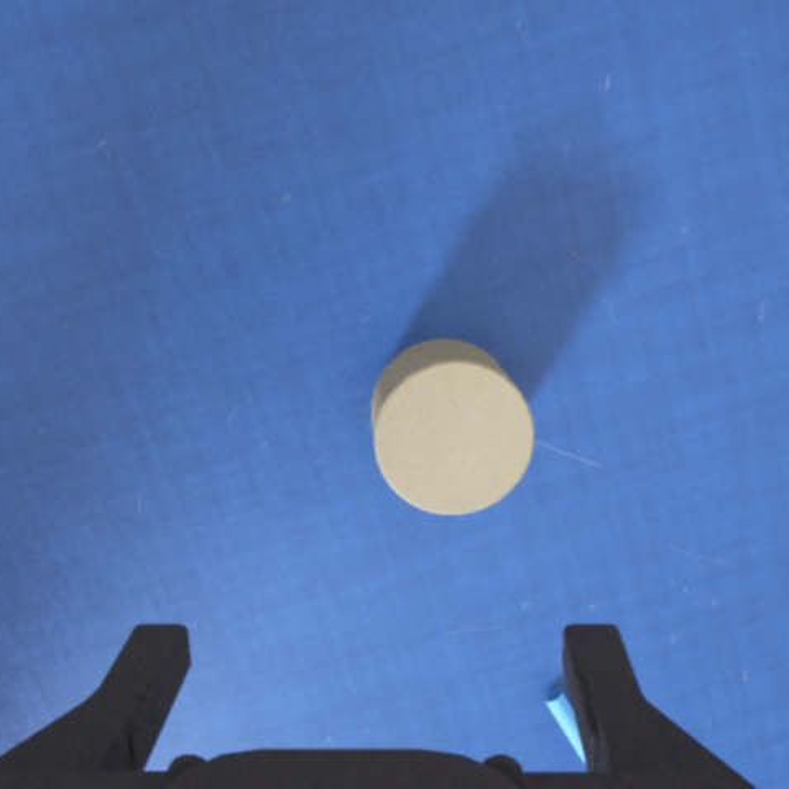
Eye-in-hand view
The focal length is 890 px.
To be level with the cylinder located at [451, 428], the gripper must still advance 6 cm.
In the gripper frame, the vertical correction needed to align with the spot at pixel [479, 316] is 4 cm up.
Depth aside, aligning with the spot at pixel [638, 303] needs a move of 6 cm right and 4 cm up.
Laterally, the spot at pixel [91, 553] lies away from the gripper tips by 8 cm left.
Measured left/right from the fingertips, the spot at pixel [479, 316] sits 2 cm right.
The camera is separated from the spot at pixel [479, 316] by 23 cm.
